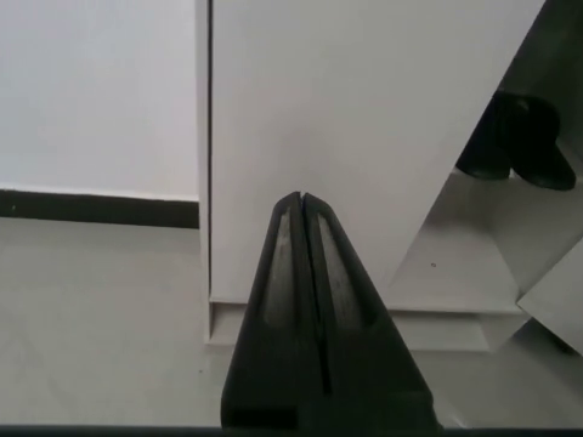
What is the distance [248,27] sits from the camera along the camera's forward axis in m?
0.277

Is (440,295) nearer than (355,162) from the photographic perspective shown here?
No

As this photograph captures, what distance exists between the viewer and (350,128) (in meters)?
0.347

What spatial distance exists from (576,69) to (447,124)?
0.334 meters

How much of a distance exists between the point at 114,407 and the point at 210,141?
42.8cm

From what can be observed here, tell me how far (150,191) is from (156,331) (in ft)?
0.840

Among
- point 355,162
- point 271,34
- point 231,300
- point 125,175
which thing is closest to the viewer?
point 271,34

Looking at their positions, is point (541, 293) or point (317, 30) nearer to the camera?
point (317, 30)

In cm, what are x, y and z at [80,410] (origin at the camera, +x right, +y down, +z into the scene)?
(-29.3, 26.8, 53.0)

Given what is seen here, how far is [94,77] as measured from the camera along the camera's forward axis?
0.573 meters

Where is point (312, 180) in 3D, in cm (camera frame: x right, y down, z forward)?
(2.0, -3.7, 38.3)

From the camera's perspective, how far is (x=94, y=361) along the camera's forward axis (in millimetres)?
581

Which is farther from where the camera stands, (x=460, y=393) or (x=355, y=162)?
(x=460, y=393)

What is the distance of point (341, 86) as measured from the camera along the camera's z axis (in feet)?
1.043

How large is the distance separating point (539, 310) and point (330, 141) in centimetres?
43.3

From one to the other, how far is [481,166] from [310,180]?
218 millimetres

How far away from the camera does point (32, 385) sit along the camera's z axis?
0.544 metres

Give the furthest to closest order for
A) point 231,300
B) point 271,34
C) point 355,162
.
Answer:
point 231,300, point 355,162, point 271,34

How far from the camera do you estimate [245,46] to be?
0.286 m

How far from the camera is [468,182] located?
76.0 centimetres

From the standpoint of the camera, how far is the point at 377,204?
415mm

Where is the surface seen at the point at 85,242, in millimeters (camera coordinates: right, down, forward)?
(-385, 44, 720)

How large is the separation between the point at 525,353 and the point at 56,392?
759mm
